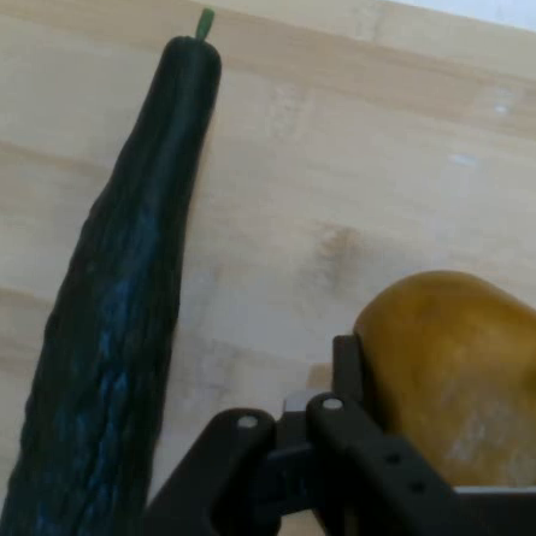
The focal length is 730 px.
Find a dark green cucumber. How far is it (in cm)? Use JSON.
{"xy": [109, 318], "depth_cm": 19.1}
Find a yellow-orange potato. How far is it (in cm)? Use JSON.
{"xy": [475, 381], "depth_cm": 14.8}
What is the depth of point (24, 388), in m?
0.218
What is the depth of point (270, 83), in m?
0.258
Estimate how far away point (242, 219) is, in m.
0.240
